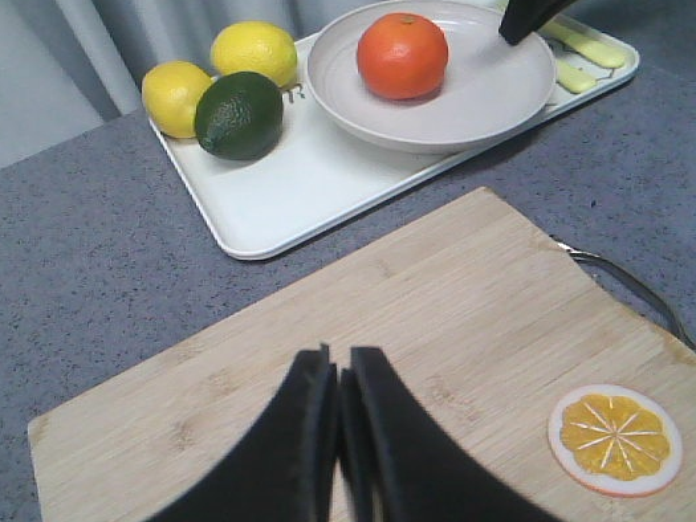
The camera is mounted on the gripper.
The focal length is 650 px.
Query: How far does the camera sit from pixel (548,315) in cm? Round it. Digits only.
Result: 37
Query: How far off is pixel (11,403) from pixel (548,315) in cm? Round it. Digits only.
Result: 34
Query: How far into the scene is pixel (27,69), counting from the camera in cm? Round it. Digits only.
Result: 58
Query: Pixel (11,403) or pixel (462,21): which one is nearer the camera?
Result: pixel (11,403)
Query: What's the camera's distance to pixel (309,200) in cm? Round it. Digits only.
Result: 50
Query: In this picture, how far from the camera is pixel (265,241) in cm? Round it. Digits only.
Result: 48
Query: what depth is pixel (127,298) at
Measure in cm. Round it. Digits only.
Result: 46
